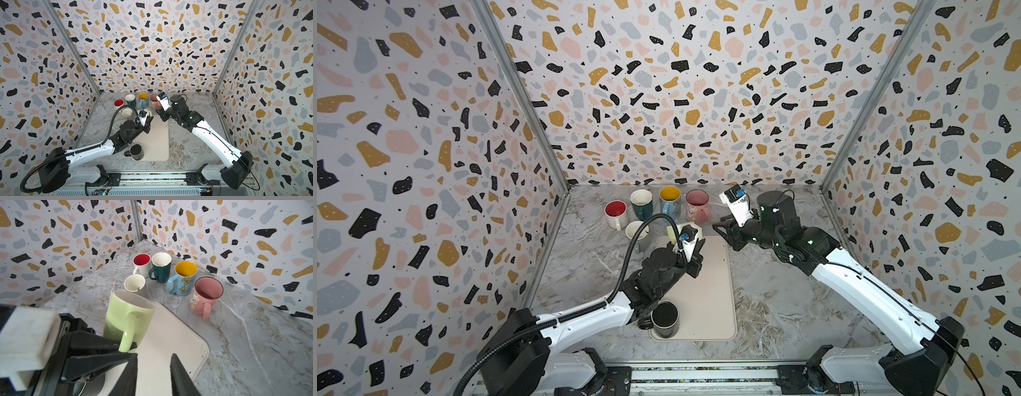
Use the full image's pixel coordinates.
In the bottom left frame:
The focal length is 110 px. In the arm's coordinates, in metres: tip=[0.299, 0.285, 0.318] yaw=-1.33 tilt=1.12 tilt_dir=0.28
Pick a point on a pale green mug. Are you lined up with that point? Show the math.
Pale green mug: at (128, 315)
Spot straight below the gripper: (162, 377)
Offset right in the image ≈ -0.036 m
Offset up in the image ≈ 0.055 m
Image right, in the arm's axes = (cos(yaw), sin(yaw)) = (cos(-1.33), sin(-1.33)) = (0.238, -0.971)
Image up, in the arm's axes = (-sin(yaw), cos(yaw)) = (0.971, 0.238)
Move = offset right × image right + offset up × image up = -0.036 × (0.238, -0.971) + 0.055 × (0.971, 0.238) = (0.045, 0.048) m
Target = tip + move = (0.299, 0.285) + (0.045, 0.048) = (0.344, 0.333) m
Distance to move = √(0.045² + 0.048²) = 0.066 m
Lined up (within 0.02 m)? 0.066 ≥ 0.02, so no
